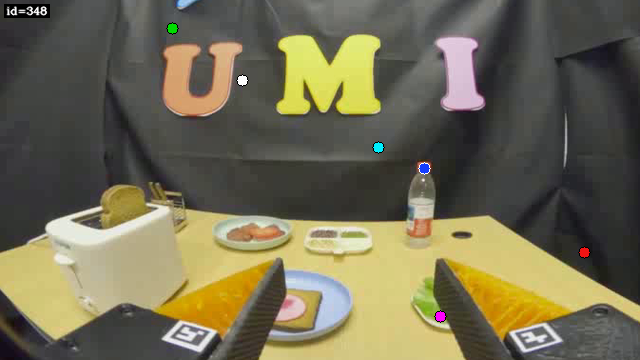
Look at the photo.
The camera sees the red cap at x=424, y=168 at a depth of 64.8 cm.
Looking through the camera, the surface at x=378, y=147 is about 100.4 cm away.
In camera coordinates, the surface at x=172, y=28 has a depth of 98.5 cm.
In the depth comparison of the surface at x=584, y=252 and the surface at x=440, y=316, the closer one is the surface at x=440, y=316.
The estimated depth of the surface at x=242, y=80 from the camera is 101.9 cm.
